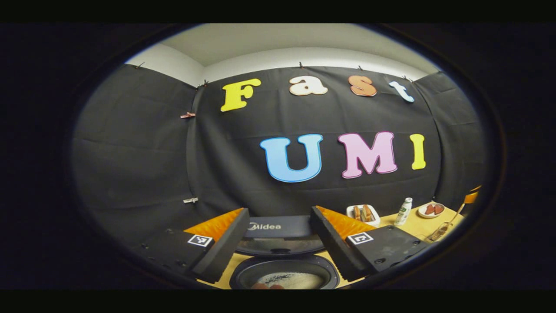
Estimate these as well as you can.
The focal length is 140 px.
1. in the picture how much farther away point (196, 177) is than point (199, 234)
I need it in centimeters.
71.6 centimeters
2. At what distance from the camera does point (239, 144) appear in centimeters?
78.6 centimeters
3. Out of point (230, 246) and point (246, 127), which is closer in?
Point (230, 246)
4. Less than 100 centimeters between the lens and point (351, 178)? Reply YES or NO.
YES
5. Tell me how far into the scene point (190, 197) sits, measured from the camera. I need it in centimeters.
78.9 centimeters
